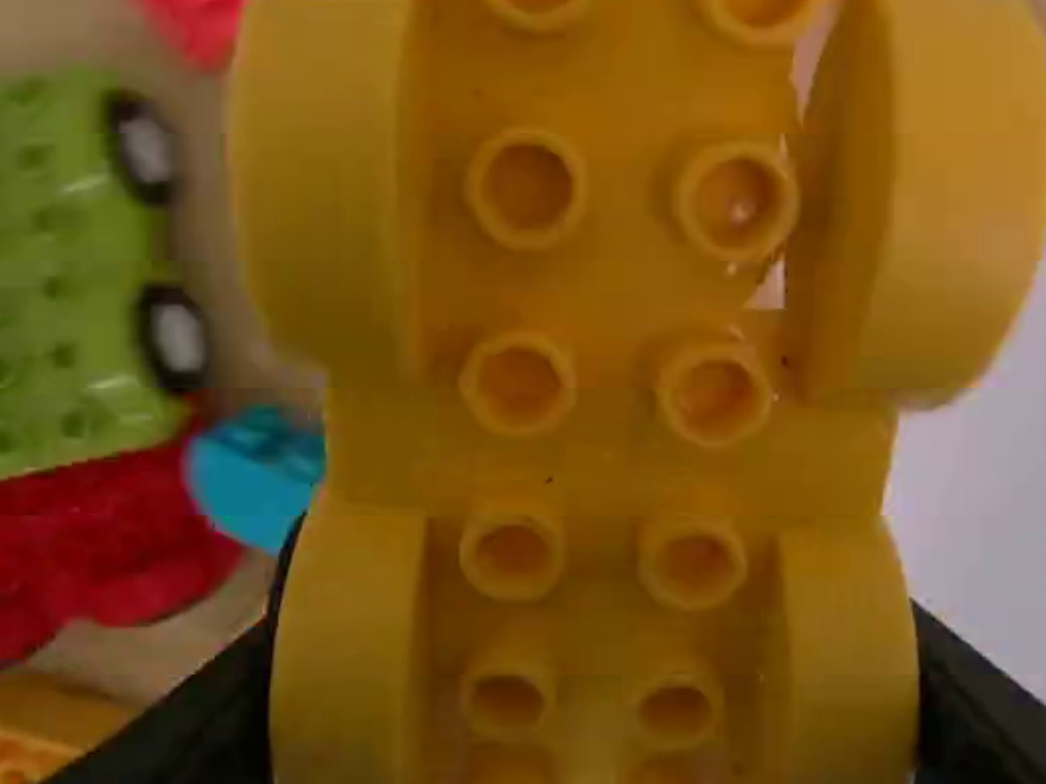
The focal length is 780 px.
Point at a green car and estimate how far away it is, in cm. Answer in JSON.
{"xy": [68, 339], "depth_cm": 17.2}
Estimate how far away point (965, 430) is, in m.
0.226
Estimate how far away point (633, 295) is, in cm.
6.5
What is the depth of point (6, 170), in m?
0.176
